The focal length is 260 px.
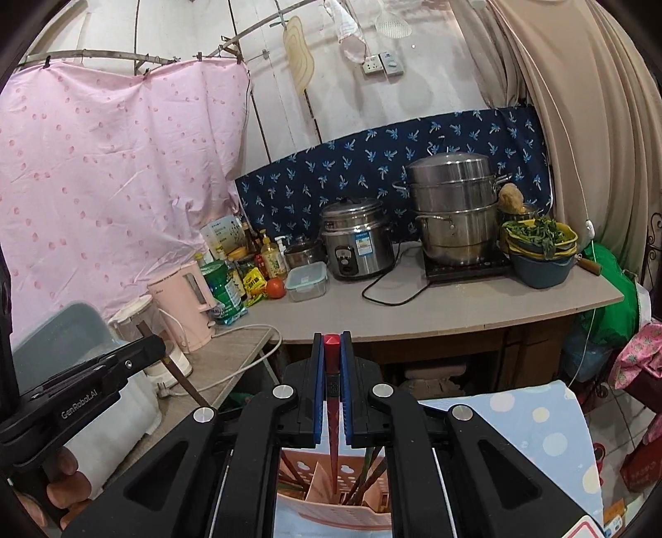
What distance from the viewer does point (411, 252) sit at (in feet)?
3.385

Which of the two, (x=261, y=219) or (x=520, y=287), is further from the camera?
(x=261, y=219)

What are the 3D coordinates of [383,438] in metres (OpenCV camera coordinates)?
(0.015, 0.046, 0.062)

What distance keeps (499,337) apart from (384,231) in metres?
0.523

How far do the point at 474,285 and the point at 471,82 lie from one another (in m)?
0.933

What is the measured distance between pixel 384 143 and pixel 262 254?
0.695 meters

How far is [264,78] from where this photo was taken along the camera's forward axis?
0.985 meters

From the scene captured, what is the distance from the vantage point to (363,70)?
2.886ft

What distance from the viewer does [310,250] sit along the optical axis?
1082mm

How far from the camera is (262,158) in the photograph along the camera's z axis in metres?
1.185

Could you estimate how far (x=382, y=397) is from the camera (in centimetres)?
7.1

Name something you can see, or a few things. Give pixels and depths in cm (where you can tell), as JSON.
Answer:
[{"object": "rice cooker", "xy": [358, 244], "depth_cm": 84.2}, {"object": "grey counter", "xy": [435, 306], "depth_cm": 64.3}, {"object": "red chopstick", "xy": [332, 393]}, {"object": "blue dotted tablecloth", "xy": [534, 418]}, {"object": "steel steamer", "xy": [455, 207], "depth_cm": 63.3}]

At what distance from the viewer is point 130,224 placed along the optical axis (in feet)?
2.057

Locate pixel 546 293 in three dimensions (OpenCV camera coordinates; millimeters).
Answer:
(584, 41, 521)

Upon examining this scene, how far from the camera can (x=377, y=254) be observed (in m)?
0.874

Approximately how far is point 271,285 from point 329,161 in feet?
1.874

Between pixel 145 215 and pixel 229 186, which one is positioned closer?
pixel 145 215

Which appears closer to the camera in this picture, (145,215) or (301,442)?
(301,442)
